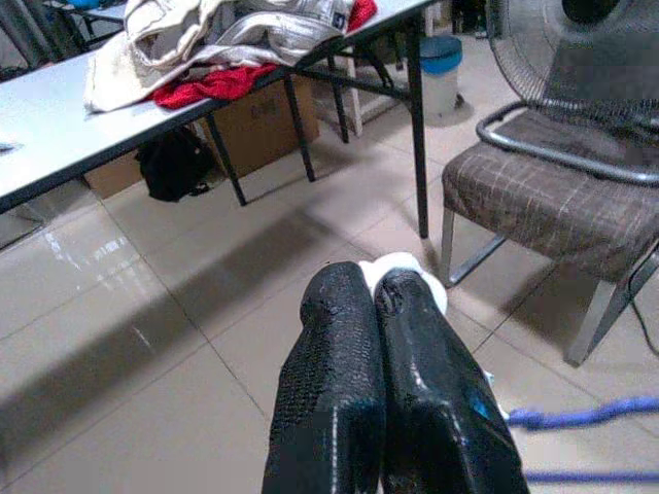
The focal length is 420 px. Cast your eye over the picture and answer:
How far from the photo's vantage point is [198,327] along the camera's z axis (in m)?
1.224

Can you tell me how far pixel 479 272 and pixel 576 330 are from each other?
11.02 inches

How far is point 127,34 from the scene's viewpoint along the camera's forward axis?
73.3 cm

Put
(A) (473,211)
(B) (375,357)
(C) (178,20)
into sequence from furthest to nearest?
1. (A) (473,211)
2. (C) (178,20)
3. (B) (375,357)

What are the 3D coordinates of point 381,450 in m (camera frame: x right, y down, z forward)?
(0.007, 0.030, 0.061)

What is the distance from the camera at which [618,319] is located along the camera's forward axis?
3.348 ft

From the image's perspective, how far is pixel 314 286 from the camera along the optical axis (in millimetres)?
85

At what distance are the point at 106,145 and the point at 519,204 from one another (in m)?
0.732

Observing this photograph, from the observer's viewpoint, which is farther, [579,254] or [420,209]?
[420,209]

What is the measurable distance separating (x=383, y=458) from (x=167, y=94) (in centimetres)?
74.9

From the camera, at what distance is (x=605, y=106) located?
923 millimetres

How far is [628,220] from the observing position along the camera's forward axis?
2.364 ft

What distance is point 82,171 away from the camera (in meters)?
0.604

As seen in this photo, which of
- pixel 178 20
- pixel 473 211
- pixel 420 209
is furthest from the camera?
pixel 420 209

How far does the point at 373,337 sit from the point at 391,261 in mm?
28

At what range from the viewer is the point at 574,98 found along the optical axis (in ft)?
3.131

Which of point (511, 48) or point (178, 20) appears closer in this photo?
point (178, 20)

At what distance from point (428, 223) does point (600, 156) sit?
0.587m

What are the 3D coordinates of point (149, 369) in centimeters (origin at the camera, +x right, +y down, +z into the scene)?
(-49.6, 33.9, 114.6)

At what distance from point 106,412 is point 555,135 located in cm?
126.6

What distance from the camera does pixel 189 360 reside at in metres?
1.145

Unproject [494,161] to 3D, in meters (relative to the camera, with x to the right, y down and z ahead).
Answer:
(0.348, -0.181, 0.899)

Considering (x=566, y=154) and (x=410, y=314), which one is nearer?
(x=410, y=314)
